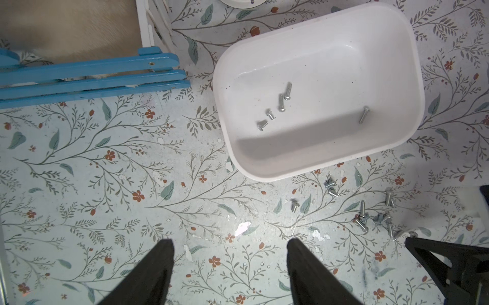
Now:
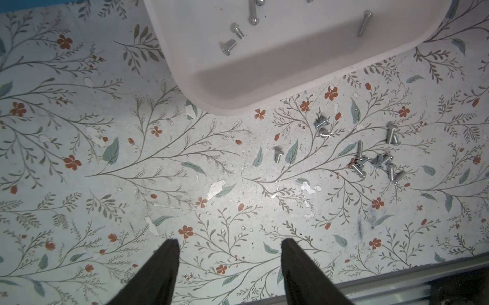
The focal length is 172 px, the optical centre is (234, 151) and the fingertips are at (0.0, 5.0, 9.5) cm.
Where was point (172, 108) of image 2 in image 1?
[216, 163]
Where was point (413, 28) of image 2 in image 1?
[401, 125]
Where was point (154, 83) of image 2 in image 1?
[206, 144]
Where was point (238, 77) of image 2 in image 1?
[267, 145]
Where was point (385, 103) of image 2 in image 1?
[382, 172]
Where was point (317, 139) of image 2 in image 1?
[326, 196]
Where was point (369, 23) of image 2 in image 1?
[367, 115]
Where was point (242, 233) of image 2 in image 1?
[261, 269]
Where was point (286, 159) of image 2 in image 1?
[301, 210]
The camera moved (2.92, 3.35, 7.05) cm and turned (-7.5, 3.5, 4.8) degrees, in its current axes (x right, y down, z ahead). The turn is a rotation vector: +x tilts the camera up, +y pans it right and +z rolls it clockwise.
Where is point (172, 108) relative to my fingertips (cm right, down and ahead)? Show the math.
Same point in image 1: (216, 163)
Lens distortion: small, but non-square pixels can throw off triangulation
Estimated depth: about 20.8 cm
Right of the camera: about -7.4 cm
Down from the camera: about -4.9 cm
From the fingertips = (right, down, depth) - fingertips = (-7.4, -4.9, 20.8) - (0.0, 5.0, 9.5) = (-7.4, -9.9, 11.3) cm
Between the fingers? no
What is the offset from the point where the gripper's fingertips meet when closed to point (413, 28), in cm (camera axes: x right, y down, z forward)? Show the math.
Same point in image 1: (401, 125)
Lens distortion: small, but non-square pixels can throw off triangulation
Estimated depth: about 16.2 cm
Right of the camera: about 17.0 cm
Down from the camera: about -10.9 cm
From the fingertips = (right, down, depth) - fingertips = (17.0, -10.9, 16.2) - (0.0, 5.0, 9.5) = (17.0, -15.9, 6.7) cm
Between the fingers? no
